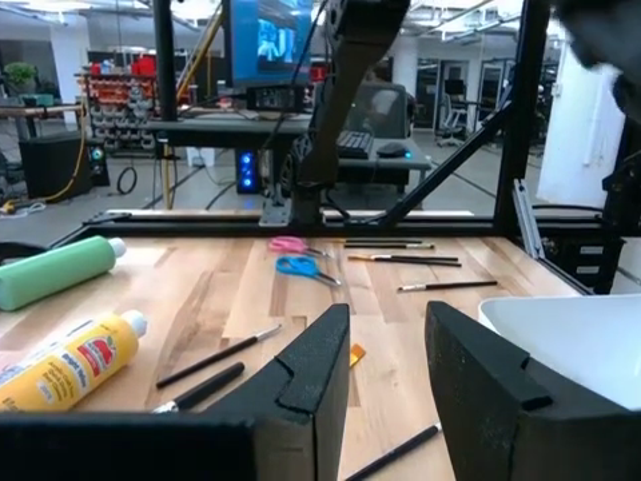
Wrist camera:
Question: Please report how much more distance separates the camera from the spot at pixel x=86, y=140 than from the spot at pixel x=371, y=321.
Answer: 3407mm.

Question: Please report how much more distance separates the camera from the spot at pixel x=110, y=87 than from the spot at pixel x=345, y=352.
Answer: 4246mm.

Question: Please report how much more distance separates the camera from the spot at pixel x=518, y=235 than from the spot at pixel x=498, y=429.
Answer: 675mm.

Question: What depth would a depth sensor at the camera report for the spot at pixel x=558, y=251?
Answer: 757mm.

